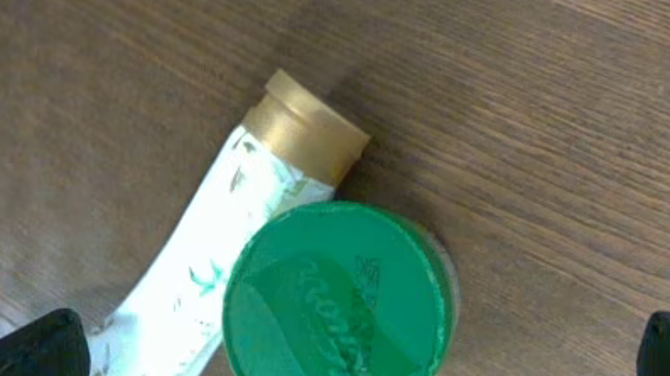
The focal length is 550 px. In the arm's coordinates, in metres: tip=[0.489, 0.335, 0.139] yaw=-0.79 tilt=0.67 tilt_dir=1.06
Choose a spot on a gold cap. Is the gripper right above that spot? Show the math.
Gold cap: pixel (291, 120)
Where the gripper would land: (400, 313)
Gap right in the picture ~ -0.046 m
Gap up in the picture ~ 0.065 m
Picture right, in the arm's axes = (cos(yaw), sin(yaw)) = (cos(-0.79), sin(-0.79)) = (0.704, -0.710)
Picture up, in the arm's axes = (-sin(yaw), cos(yaw)) = (0.710, 0.704)
Move = gap right * picture right + gap up * picture up = -0.046 * (0.704, -0.710) + 0.065 * (0.710, 0.704) = (0.014, 0.078) m
New position = tip + move = (0.489, 0.335) + (0.014, 0.078) = (0.503, 0.413) m
Distance to move = sqrt(0.014**2 + 0.078**2) = 0.079 m
Lined up (within 0.02 m)? 0.079 >= 0.02, so no
